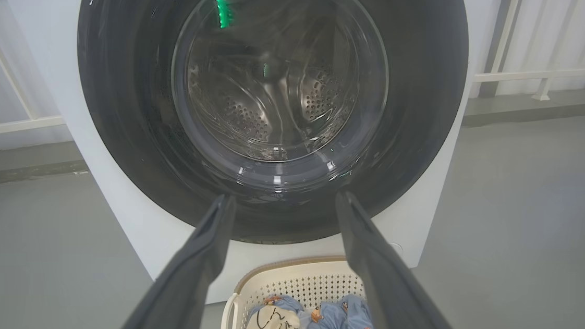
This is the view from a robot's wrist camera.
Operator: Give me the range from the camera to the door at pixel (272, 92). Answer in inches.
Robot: It's about 15.6 in away.
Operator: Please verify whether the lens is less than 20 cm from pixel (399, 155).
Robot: no
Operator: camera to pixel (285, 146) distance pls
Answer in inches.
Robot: 17.5 in or so.
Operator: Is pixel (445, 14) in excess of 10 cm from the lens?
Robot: yes
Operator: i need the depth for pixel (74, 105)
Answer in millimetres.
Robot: Pixel (74, 105) sits about 317 mm away.
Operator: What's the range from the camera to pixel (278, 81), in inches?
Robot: Its depth is about 15.2 in.
